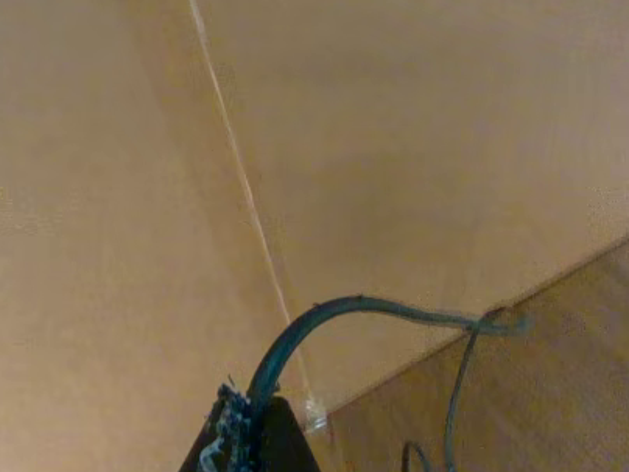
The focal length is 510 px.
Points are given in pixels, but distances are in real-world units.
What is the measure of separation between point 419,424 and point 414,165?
261 millimetres

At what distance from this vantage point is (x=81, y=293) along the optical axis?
255 mm

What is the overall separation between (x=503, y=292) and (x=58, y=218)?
1.381ft

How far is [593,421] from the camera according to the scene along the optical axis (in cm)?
45.6

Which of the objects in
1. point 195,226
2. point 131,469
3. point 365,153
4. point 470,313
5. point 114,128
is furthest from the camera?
point 470,313

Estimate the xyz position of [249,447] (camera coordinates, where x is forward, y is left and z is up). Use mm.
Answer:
(72, 9, -31)

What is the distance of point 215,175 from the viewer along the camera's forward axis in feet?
0.838

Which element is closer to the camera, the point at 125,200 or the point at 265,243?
the point at 125,200

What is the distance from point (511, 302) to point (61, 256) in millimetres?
446

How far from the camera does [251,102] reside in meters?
0.241

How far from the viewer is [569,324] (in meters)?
0.520

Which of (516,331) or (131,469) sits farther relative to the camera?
(516,331)

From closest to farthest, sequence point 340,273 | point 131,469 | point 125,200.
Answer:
1. point 125,200
2. point 340,273
3. point 131,469

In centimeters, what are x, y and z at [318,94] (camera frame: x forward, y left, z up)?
(25.9, -0.1, 7.2)

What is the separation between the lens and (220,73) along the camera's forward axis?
22.4 cm

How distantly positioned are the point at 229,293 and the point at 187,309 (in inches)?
1.09

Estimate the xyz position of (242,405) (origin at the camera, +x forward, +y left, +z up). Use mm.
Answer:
(85, 13, -29)

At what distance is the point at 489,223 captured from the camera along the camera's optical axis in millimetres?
421

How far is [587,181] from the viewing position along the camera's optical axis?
1.519ft

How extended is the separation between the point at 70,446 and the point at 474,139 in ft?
1.115

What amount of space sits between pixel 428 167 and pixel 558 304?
28.7cm

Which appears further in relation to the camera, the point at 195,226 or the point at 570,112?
the point at 570,112

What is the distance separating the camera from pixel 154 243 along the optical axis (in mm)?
260
